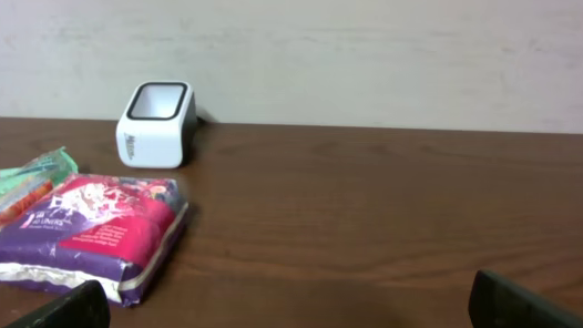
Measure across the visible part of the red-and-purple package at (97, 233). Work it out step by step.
Actual span ~ 13.2 cm
Endpoints: (17, 219), (171, 246)
Span in the image = sqrt((171 - 17)**2 + (246 - 219)**2) = 156 px
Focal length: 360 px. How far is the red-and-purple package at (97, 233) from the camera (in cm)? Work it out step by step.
Depth = focal length * actual span / span in the image = 360 * 13.2 / 156 = 30.5 cm
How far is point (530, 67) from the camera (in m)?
0.53
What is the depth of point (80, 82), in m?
0.60
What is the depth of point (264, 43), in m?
0.55
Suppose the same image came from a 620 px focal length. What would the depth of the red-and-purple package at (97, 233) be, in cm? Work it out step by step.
Depth = focal length * actual span / span in the image = 620 * 13.2 / 156 = 52.5 cm
